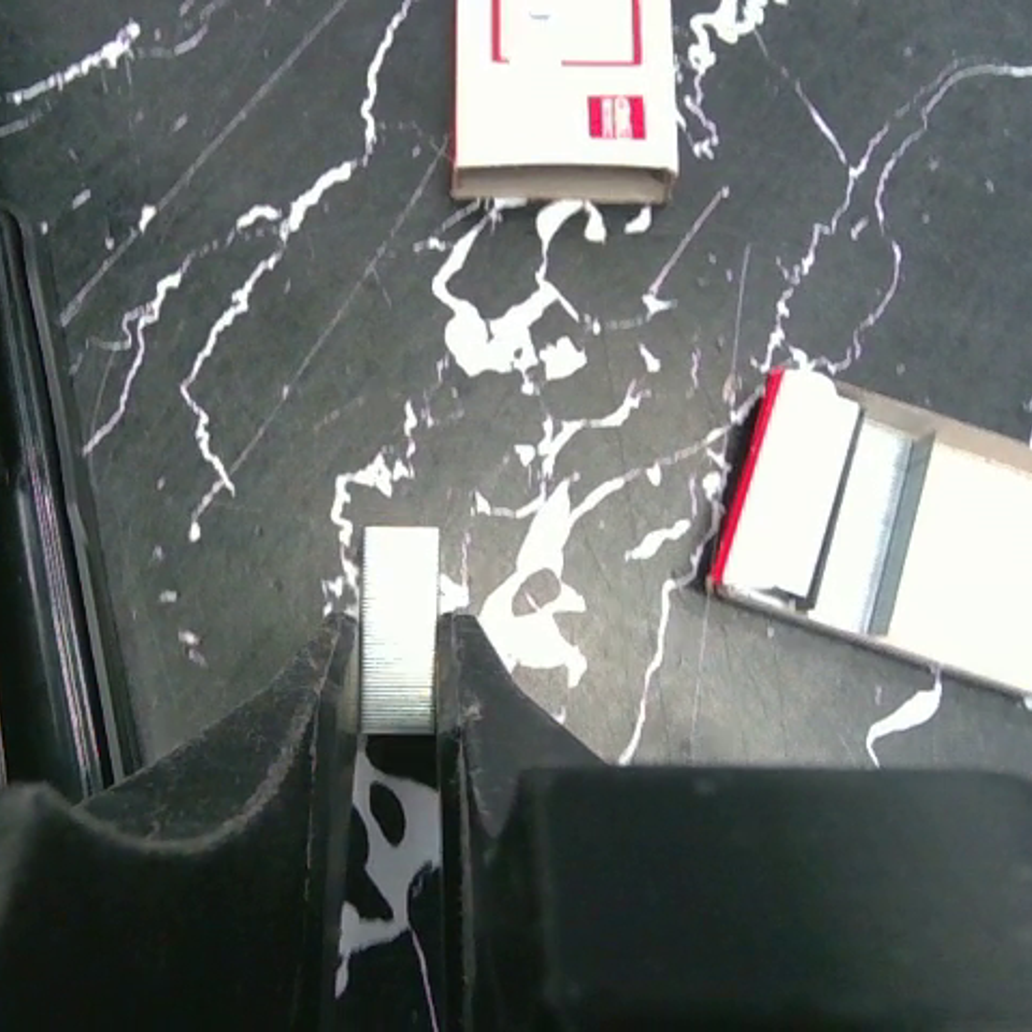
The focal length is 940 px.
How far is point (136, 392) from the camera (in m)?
0.161
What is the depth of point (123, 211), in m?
0.168
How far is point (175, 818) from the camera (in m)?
0.072
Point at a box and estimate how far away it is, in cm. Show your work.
Pixel: (568, 119)
Endpoints: (456, 102), (674, 102)
Size in the image = 674 − 456 = 218 px
Actual size ≈ 3.8 cm
Depth = focal length × actual size ÷ size in the image = 940 × 3.8 ÷ 218 = 16.4 cm
